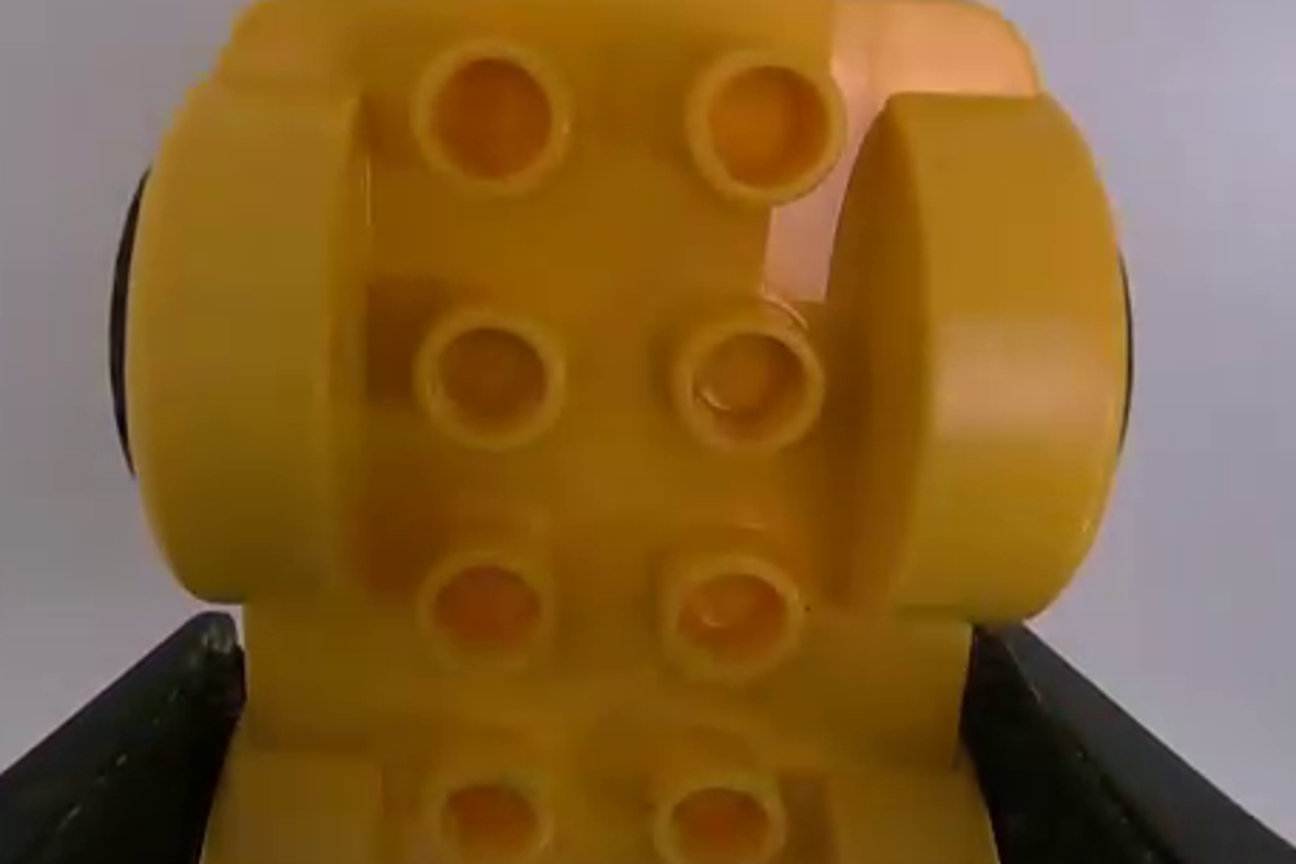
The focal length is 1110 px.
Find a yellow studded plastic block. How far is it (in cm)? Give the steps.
Position in the image: (615, 504)
Edges: (137, 467), (1109, 467)
Size in pixels = 1109 - 137 = 972 px
True size: about 5.9 cm
Depth = focal length * true size / size in pixels = 1110 * 5.9 / 972 = 6.7 cm
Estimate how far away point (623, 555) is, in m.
0.074
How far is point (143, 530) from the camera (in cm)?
15.0
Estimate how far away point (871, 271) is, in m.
0.072
